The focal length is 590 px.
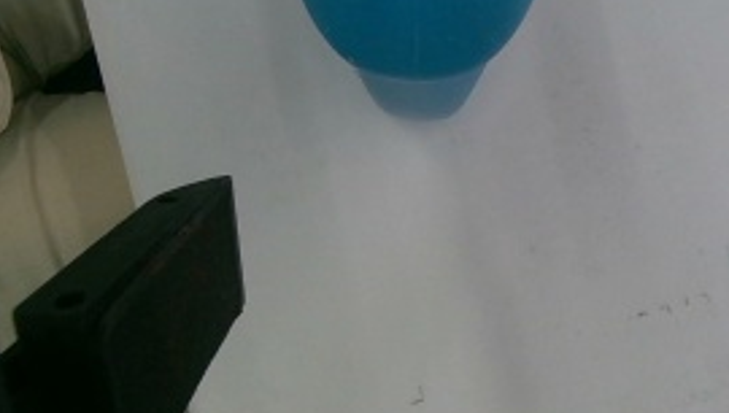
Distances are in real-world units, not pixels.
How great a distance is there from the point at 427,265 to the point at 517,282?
41 millimetres

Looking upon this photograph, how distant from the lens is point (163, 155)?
10.67 inches

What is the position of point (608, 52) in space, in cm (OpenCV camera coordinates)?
(11.0, -6.9, 24.8)

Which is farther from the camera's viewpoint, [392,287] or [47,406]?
[392,287]

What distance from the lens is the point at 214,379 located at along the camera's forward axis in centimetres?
27.5

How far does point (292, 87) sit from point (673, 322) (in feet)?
0.66

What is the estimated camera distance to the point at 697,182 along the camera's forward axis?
0.25 m

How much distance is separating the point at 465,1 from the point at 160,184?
0.679ft

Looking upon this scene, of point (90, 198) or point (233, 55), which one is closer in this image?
point (233, 55)

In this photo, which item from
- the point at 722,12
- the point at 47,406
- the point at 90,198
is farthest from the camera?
the point at 90,198

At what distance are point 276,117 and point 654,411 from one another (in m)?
0.21

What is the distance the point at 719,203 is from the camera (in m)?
0.25

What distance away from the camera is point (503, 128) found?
255mm

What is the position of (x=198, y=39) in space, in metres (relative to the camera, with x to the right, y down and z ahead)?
(-0.073, -0.074, 0.266)

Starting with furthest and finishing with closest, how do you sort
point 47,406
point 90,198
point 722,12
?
point 90,198, point 722,12, point 47,406

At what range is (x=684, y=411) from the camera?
25.6cm

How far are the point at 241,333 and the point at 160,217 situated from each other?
19.6 cm

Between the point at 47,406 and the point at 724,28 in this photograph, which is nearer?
the point at 47,406

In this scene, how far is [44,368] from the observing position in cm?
6.6

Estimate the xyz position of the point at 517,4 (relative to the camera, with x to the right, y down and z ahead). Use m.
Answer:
(0.027, -0.036, 0.100)

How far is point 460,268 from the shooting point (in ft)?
0.86

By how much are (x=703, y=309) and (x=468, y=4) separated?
22.1cm

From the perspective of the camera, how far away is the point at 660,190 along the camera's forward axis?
25.0cm
